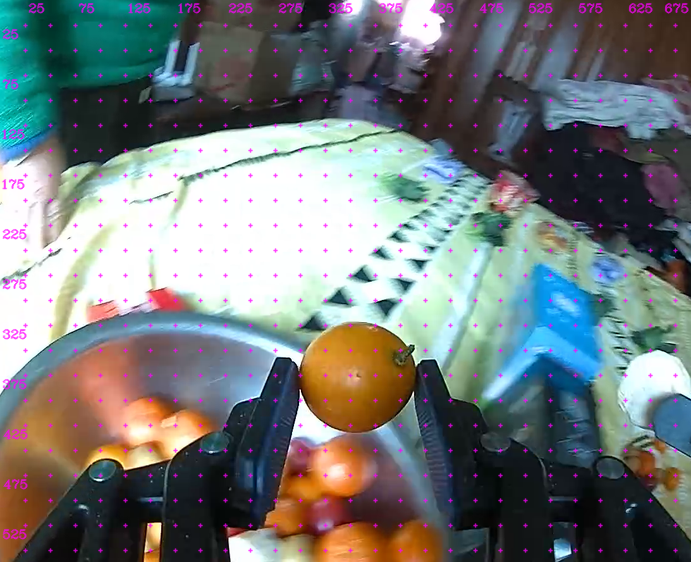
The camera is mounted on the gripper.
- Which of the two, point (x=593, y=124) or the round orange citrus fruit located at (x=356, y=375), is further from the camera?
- point (x=593, y=124)
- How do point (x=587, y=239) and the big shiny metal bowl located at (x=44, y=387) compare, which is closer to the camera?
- the big shiny metal bowl located at (x=44, y=387)
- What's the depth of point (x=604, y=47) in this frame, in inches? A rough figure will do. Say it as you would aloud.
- fifty-seven inches
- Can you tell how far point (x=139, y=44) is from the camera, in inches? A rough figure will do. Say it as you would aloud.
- sixteen inches
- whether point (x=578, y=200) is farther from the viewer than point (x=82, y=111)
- yes
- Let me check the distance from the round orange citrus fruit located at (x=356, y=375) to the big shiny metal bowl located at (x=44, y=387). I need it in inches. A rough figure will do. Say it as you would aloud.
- eight inches
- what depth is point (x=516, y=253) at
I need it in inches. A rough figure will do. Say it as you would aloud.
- thirty-four inches
